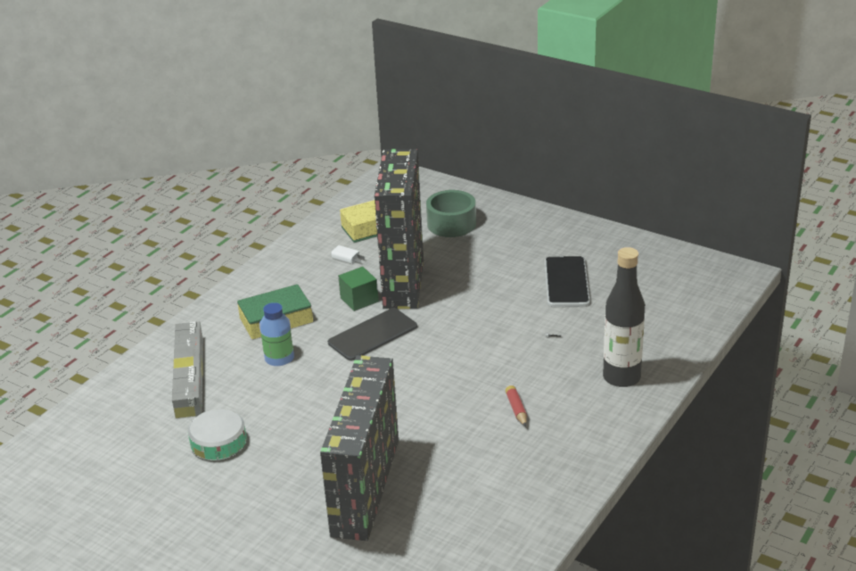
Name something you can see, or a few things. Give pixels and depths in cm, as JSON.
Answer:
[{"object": "block", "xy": [358, 288], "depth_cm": 224.8}, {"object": "box", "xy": [187, 370], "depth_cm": 208.7}]

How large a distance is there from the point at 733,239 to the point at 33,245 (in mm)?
2630

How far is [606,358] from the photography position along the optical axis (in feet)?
6.743

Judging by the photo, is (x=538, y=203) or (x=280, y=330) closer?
(x=280, y=330)

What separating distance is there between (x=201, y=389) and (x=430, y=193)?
0.711m

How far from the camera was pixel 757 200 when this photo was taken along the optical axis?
7.473 ft

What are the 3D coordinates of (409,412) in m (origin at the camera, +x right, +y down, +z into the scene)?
(-0.028, 0.196, 2.038)

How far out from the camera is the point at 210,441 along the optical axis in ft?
6.391

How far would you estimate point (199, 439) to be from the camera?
195.3 centimetres

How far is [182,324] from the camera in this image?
219.3 centimetres

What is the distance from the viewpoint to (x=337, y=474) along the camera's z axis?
175.2 cm

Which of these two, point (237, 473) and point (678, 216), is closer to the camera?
point (237, 473)

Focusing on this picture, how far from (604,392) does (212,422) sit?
60.5cm

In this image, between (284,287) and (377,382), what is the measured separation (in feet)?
1.546

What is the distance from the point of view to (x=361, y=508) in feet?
5.841

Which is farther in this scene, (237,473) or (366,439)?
(237,473)

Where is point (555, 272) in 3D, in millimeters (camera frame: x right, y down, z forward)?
(225, -23, 2325)

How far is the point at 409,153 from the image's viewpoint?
225.1 centimetres
